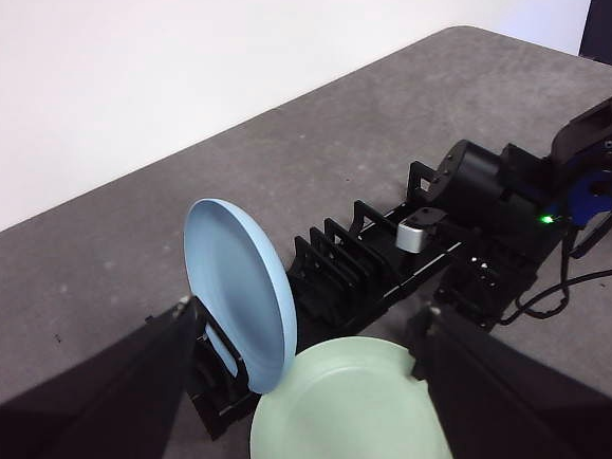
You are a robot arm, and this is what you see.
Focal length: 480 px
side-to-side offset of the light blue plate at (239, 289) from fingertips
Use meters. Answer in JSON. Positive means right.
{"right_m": -0.070}
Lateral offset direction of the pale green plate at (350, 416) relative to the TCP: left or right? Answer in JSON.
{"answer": "right"}
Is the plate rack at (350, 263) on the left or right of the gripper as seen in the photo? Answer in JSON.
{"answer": "right"}
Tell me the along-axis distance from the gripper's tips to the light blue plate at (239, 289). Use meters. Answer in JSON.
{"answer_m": 0.336}
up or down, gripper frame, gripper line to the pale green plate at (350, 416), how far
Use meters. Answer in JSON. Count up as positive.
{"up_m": -0.285}
